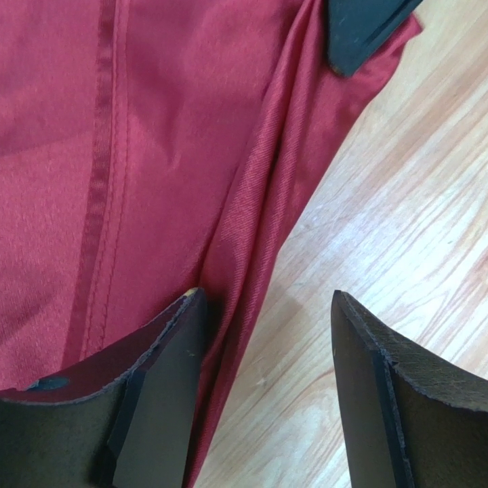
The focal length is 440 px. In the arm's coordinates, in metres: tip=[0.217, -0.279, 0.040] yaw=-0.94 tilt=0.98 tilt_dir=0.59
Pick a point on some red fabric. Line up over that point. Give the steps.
Red fabric: at (85, 144)
Spot straight below the gripper: (264, 303)
Offset right in the image ≈ -0.073 m
Offset up in the image ≈ 0.062 m
Image right, in the arm's axes = (cos(yaw), sin(yaw)) = (cos(-0.94), sin(-0.94)) = (0.590, -0.808)
Image up, in the arm's axes = (-sin(yaw), cos(yaw)) = (0.808, 0.590)
Move = offset right × image right + offset up × image up = -0.073 × (0.590, -0.808) + 0.062 × (0.808, 0.590) = (0.007, 0.096) m
Goal = tip + move = (0.217, -0.279) + (0.007, 0.096) = (0.224, -0.183) m
Length of the move = √(0.007² + 0.096²) = 0.096 m
Lined up already (within 0.02 m)? 0.096 ≥ 0.02, so no
